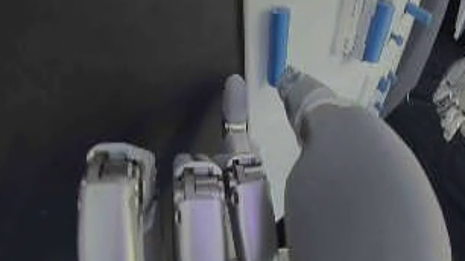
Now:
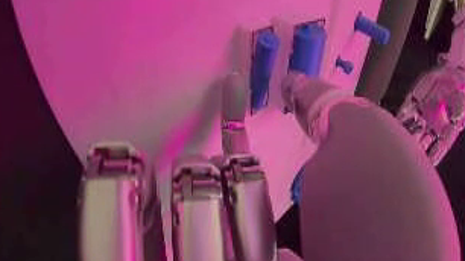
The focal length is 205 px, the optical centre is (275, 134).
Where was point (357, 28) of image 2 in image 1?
[407, 12]
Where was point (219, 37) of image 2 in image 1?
out of view
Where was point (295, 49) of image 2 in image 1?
[374, 16]
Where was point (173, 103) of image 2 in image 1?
[301, 36]
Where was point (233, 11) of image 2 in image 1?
out of view
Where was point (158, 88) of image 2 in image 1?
[297, 21]
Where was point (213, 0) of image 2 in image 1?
out of view
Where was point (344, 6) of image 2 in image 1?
out of view
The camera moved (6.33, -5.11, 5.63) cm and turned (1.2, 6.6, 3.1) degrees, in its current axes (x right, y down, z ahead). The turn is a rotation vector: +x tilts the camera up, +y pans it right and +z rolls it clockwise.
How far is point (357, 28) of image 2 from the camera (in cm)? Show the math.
In image 1: (407, 12)
Lens distortion: too large to triangulate
Estimated depth ≈ 23.3 cm
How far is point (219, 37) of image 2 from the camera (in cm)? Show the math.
In image 1: out of view, so can't triangulate
Estimated depth ≈ 12.2 cm
